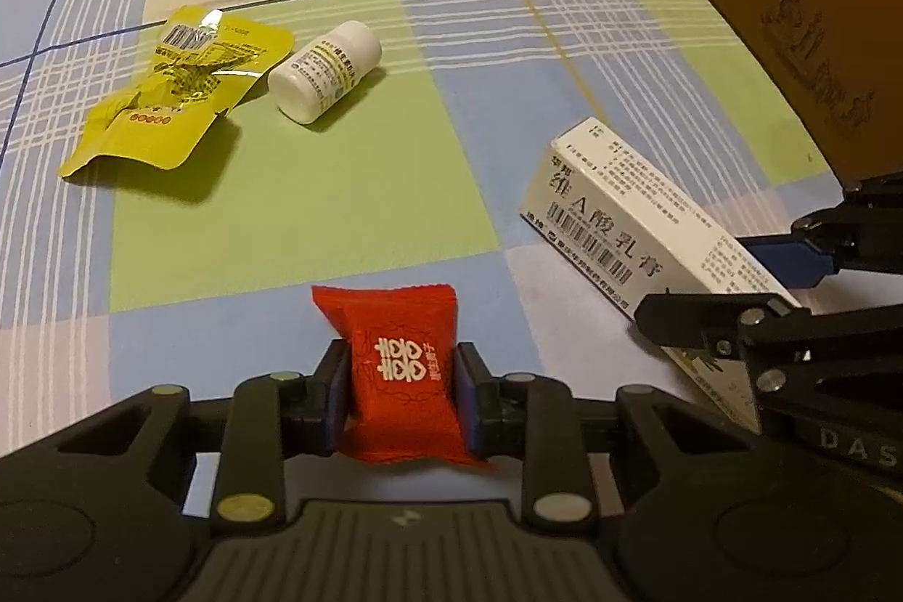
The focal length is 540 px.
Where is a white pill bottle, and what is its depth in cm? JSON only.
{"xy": [327, 72], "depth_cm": 20.7}
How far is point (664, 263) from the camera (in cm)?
15.3
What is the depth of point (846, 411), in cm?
7.2
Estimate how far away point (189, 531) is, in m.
0.053
